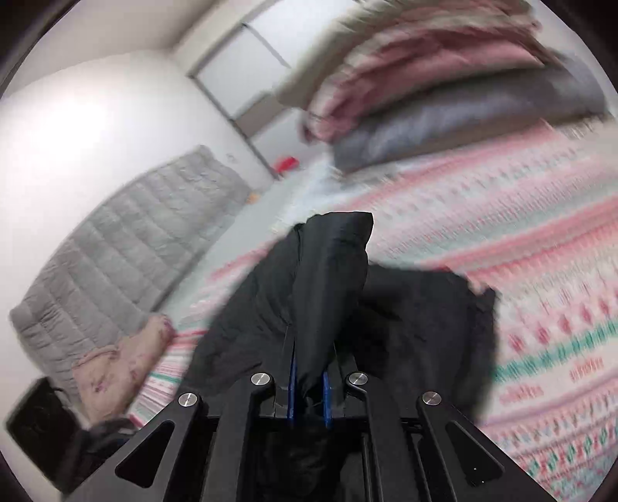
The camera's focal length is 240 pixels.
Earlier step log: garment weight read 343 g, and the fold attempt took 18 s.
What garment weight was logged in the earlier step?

343 g

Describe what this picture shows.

A gripper holds up a piece of black fabric over a bed with a striped, patterned cover, with a stack of pillows or folded bedding and a grey quilted headboard around it.

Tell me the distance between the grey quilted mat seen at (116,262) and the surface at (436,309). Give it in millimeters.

The distance is about 1169 mm.

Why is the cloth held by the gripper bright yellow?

The cloth at the gripper is black, not yellow.

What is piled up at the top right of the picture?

A stack of pillows or folded bedding

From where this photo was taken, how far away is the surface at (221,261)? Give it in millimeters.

Estimated at 930 mm.

